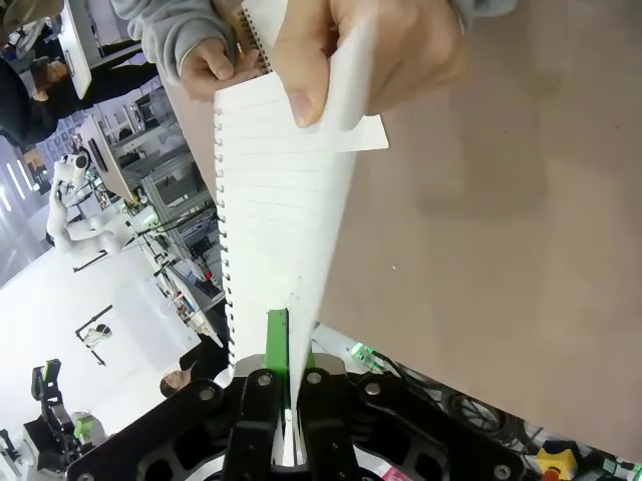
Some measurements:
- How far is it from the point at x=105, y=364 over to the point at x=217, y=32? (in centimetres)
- Roughly 286.4 cm
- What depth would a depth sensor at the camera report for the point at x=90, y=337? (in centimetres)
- Roughly 240.8 cm
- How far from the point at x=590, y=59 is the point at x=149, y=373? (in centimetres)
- Roughly 308.8 cm
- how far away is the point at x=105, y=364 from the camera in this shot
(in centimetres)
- Roughly 244.5 cm
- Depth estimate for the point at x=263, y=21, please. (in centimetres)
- Roughly 35.1 cm
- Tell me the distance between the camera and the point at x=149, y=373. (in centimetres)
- Roughly 259.1 cm
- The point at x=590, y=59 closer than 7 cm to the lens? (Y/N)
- N
